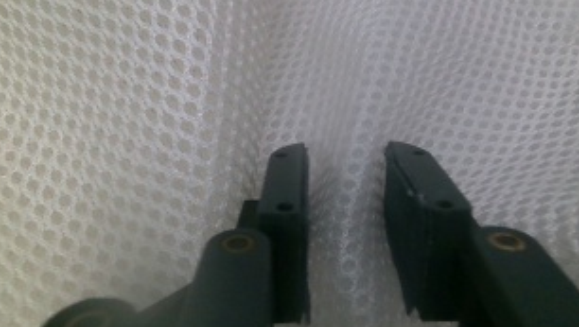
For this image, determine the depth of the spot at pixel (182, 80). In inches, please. 4.1 inches
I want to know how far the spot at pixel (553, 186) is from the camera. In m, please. 0.101 metres
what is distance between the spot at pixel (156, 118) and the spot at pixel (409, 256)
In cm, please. 6.9 centimetres
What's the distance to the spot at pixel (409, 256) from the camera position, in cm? 7.9 centimetres
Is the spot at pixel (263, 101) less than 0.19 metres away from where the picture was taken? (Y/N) Y
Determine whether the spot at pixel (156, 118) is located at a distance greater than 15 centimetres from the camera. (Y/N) N
